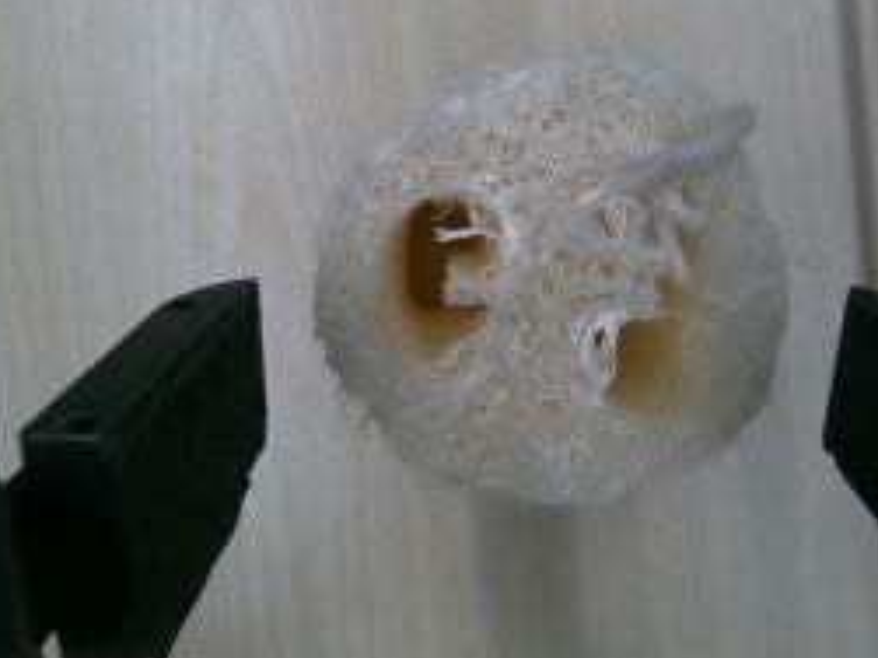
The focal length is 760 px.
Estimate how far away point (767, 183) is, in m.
0.17
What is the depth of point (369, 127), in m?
0.17
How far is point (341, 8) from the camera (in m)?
0.17
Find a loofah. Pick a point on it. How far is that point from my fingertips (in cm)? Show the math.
Where the fingertips would meet: pixel (531, 310), depth ≈ 11.2 cm
Loofah: pixel (550, 299), depth ≈ 9.9 cm
Ahead = object depth − fingertip depth = 9.9 − 11.2 = -1.3 cm
Right of the fingertips ≈ 0.1 cm
Down from the fingertips ≈ -0.2 cm
Total distance = √(ahead² + right² + down²) = √((-1.3)² + 0.1² + (-0.2)²) = 1.3 cm
